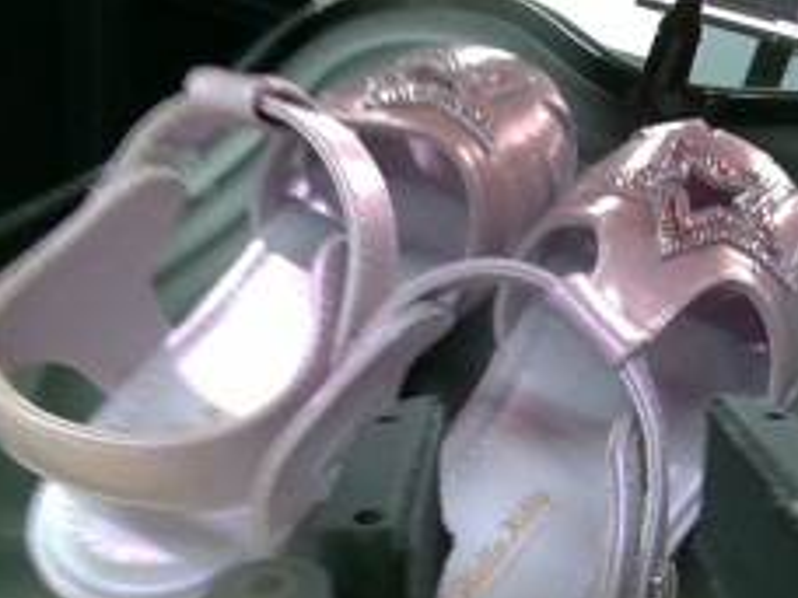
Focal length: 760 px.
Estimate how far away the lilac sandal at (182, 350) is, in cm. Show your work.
True size ≈ 15.1 cm
Endpoints: (29, 538), (431, 48)
Size in the image = sqrt((431 - 29)^2 + (538 - 48)^2) = 634 px
Depth = focal length * true size / size in the image = 760 * 15.1 / 634 = 18.1 cm
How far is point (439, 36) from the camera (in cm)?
28.6
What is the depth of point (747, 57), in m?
1.596
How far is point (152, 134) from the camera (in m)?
0.142
